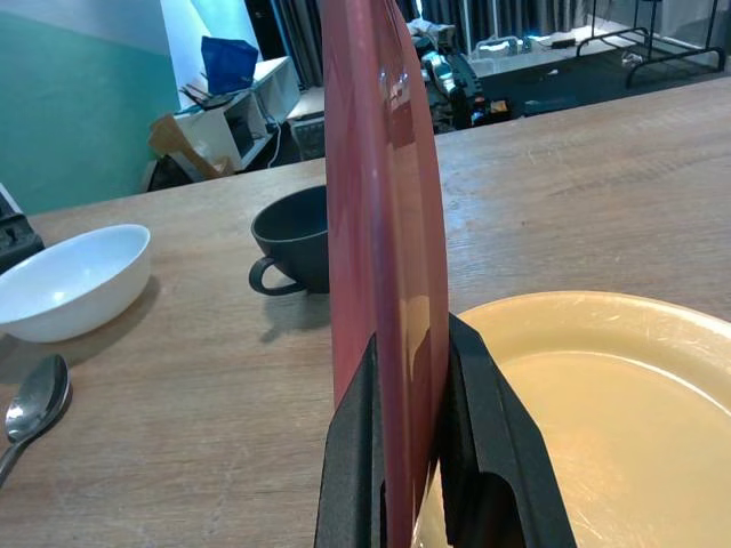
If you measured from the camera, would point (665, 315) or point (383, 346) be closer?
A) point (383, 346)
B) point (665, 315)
A

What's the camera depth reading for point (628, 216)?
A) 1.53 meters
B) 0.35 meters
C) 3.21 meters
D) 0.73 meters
B

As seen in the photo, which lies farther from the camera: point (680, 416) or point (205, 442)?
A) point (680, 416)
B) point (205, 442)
B

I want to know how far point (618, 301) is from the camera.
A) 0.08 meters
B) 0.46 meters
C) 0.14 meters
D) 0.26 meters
D

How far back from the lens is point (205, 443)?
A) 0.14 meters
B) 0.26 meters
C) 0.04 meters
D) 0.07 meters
B

